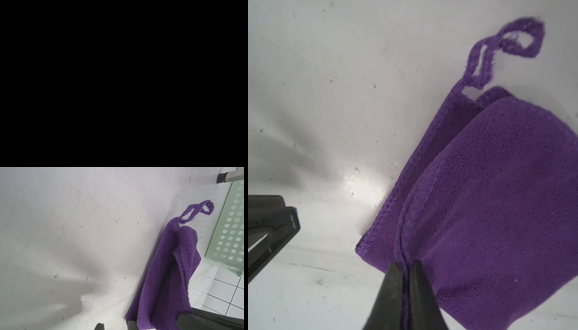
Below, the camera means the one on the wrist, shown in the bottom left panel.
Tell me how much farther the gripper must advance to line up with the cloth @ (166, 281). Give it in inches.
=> 2.9 in
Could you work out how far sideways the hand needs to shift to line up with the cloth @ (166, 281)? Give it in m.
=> 0.077 m to the right
